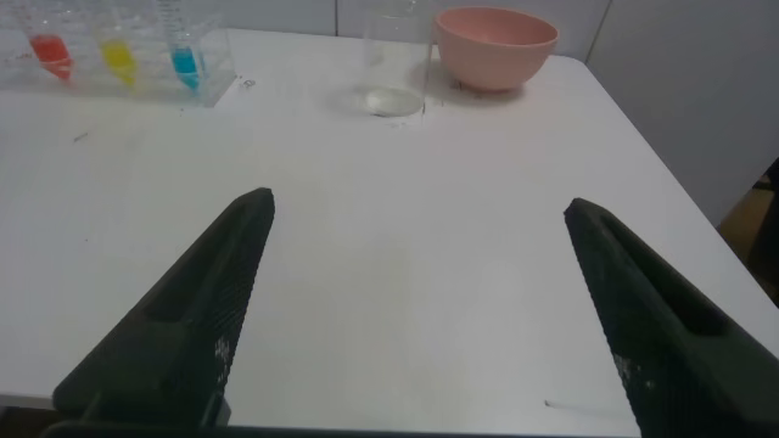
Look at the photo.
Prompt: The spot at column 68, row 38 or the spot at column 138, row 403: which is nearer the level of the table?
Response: The spot at column 68, row 38

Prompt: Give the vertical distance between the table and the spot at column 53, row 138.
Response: ~0 mm

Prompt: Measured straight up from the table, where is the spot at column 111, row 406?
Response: ~151 mm

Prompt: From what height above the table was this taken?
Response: ~216 mm

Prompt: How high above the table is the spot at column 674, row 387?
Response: ~145 mm

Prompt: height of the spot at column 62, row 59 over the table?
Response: ~37 mm

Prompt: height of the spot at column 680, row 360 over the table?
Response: ~151 mm

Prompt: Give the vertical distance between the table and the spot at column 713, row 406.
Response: ~152 mm

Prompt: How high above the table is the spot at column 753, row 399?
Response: ~156 mm

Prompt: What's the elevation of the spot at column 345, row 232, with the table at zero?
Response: ~0 mm

